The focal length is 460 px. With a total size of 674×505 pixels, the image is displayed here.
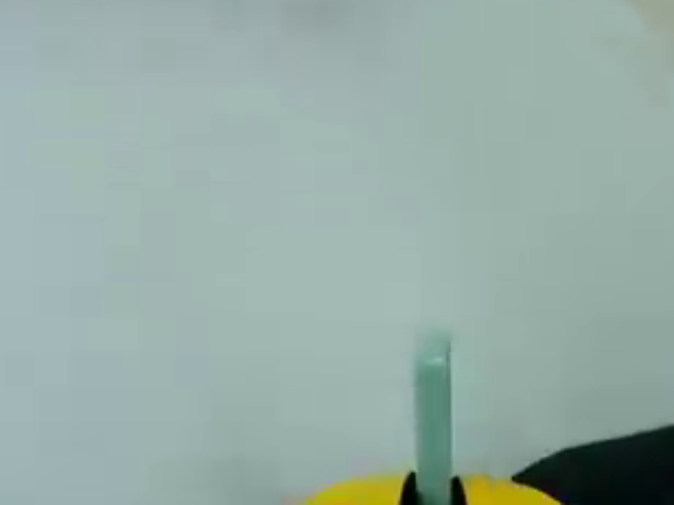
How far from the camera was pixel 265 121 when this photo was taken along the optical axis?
0.828 m

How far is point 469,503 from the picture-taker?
87 mm

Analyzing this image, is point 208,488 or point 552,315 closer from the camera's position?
point 208,488

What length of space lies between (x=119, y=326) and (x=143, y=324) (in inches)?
1.43

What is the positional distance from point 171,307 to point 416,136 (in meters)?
0.556

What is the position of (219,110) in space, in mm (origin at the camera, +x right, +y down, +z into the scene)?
(-223, -257, 809)

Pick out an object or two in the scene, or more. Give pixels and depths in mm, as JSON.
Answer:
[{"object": "thin green broom handle", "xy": [434, 418], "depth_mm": 97}]

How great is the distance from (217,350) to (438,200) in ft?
1.609

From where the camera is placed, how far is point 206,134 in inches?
30.58

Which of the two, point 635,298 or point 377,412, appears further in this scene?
point 377,412

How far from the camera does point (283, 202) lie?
2.510ft

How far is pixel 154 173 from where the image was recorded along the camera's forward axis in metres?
0.715

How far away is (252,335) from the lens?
0.651m

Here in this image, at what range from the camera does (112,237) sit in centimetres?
64.7

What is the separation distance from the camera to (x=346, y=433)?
0.625 meters

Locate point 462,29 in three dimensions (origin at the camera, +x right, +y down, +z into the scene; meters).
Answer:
(0.199, -0.384, 0.705)

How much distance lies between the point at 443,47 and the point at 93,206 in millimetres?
649
